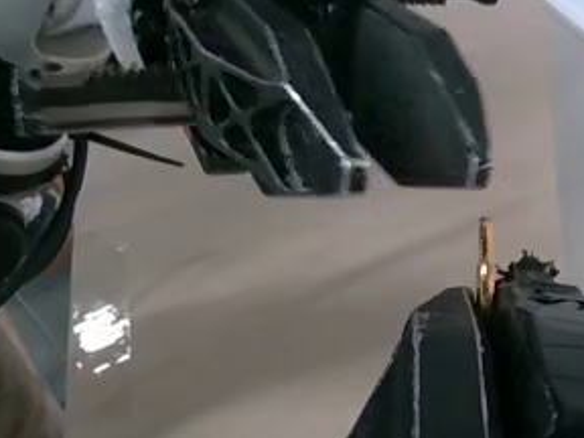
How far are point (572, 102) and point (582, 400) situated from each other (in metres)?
0.25

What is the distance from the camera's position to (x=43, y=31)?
279mm

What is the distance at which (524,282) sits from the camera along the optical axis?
87 millimetres

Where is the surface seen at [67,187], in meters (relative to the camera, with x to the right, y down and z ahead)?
(-0.093, -0.013, 0.356)

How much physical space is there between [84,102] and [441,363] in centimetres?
13.3

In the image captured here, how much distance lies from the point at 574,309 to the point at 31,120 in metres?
0.14

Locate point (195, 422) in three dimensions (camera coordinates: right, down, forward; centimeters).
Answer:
(-3.9, 8.4, 33.8)

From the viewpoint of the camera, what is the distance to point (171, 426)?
13.31 inches

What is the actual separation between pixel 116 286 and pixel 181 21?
0.27 meters

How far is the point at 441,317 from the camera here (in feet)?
0.26

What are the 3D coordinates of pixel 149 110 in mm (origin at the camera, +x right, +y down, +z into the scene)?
(-31, -24, 186)

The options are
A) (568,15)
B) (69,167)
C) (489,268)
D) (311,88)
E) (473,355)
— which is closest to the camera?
(473,355)

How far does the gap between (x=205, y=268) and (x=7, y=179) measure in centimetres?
11.5

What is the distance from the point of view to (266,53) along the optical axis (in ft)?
0.48

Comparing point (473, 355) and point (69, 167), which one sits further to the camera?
point (69, 167)

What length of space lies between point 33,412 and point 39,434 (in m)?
0.03

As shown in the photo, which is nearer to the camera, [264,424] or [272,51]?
[272,51]

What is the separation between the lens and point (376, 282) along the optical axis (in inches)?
14.84

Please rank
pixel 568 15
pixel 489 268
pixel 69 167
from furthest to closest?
pixel 69 167
pixel 568 15
pixel 489 268

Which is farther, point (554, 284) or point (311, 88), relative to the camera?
point (311, 88)

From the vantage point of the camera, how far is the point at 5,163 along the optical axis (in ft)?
1.06

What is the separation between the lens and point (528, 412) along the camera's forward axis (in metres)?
0.07

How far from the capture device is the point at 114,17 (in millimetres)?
199
